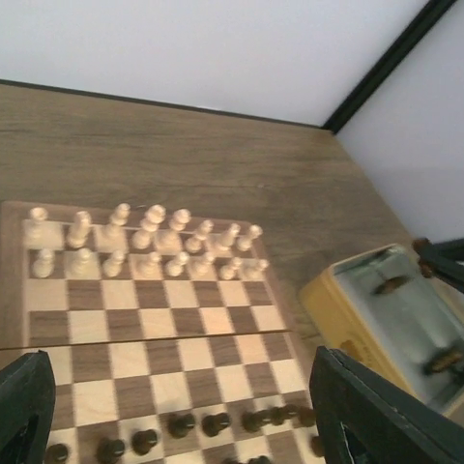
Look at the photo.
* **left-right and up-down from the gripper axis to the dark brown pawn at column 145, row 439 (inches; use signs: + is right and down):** (-1, 6)
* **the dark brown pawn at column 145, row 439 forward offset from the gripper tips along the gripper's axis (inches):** 4
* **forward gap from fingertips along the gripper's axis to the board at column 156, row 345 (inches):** 7
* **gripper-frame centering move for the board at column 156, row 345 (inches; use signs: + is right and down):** (-1, 6)
